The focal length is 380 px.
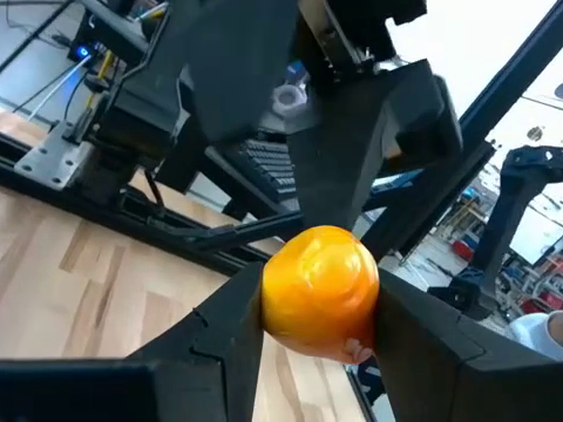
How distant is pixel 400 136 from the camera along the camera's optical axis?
0.189 meters

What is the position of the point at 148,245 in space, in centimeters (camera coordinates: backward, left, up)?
(-46.4, 16.3, -4.3)

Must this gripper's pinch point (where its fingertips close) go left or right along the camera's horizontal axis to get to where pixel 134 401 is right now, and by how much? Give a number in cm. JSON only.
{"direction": "left", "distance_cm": 2.4}

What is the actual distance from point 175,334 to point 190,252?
1.414 feet

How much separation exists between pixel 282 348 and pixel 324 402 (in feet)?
0.249

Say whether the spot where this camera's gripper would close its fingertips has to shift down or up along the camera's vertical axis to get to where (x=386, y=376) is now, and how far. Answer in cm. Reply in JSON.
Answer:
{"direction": "down", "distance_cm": 1.9}

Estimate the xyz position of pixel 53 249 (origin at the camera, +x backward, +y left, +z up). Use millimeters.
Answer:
(-366, 222, -37)

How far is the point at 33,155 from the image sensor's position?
0.427 meters

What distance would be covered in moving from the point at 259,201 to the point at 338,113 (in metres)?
0.539

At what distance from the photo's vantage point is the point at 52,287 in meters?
0.328

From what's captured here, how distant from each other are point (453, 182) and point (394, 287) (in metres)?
0.472

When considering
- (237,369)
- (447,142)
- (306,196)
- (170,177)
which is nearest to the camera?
(237,369)

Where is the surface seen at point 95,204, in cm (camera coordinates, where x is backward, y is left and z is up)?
(-43.4, 21.4, 0.7)

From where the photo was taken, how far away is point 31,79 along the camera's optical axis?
2.617m

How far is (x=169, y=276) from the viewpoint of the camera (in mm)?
438

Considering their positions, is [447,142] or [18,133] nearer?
[447,142]

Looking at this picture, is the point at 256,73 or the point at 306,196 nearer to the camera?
the point at 256,73

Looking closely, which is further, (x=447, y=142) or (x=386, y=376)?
(x=447, y=142)

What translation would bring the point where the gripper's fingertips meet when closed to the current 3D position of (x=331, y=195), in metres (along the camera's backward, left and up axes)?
(-0.009, -0.006, 0.025)

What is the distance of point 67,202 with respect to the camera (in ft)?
1.374

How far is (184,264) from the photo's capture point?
47.6 centimetres

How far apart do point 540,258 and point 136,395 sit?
16.892 ft

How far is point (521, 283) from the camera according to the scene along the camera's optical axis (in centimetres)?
439.2

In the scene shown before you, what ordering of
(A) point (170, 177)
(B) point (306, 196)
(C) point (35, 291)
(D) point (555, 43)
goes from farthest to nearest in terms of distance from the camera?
(A) point (170, 177) > (D) point (555, 43) > (C) point (35, 291) > (B) point (306, 196)

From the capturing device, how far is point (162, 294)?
0.405 metres

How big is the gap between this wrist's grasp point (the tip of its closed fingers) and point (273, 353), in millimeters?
358

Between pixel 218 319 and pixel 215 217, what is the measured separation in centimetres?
56.7
